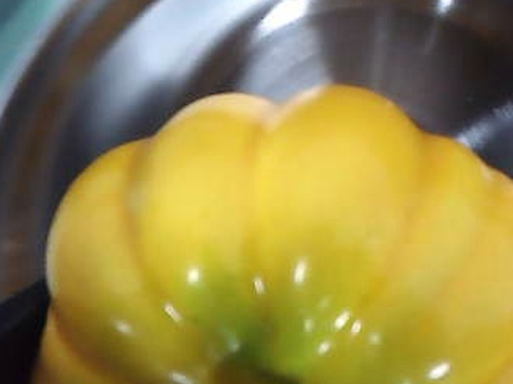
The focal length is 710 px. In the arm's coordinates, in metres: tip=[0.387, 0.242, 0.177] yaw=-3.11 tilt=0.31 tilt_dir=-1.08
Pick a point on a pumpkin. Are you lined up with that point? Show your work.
Pumpkin: at (302, 273)
Where the gripper would land: (304, 298)
Error right in the image ≈ 0.004 m
Error up in the image ≈ 0.015 m
Image right, in the arm's axes = (cos(yaw), sin(yaw)) = (cos(-3.11), sin(-3.11)) = (-1.000, -0.032)
Image up, in the arm's axes = (-sin(yaw), cos(yaw)) = (0.032, -1.000)
Move = error right · image right + error up · image up = 0.004 · (-1.000, -0.032) + 0.015 · (0.032, -1.000) = (-0.004, -0.015) m
Goal = tip + move = (0.387, 0.242) + (-0.004, -0.015) = (0.383, 0.227) m
Length of the move = √((-0.004)² + (-0.015)²) = 0.016 m
Lined up (within 0.02 m)? 0.016 < 0.02, so yes
